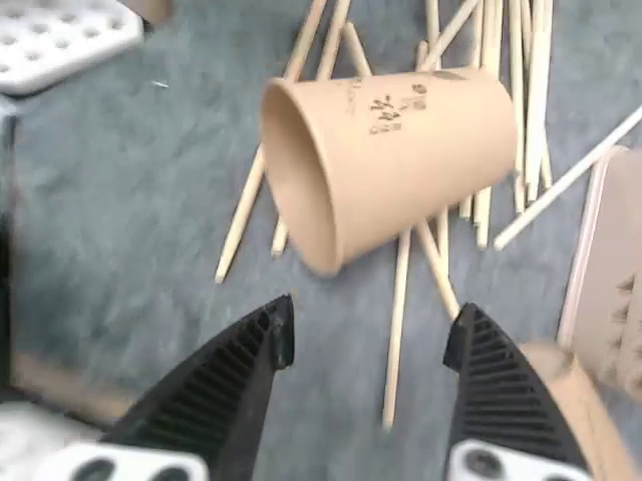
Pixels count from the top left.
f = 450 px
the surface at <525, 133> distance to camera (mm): 261
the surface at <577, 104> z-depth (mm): 285
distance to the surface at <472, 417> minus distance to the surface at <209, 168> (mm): -118
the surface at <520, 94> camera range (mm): 260
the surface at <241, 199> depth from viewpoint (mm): 207
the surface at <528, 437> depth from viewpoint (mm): 81
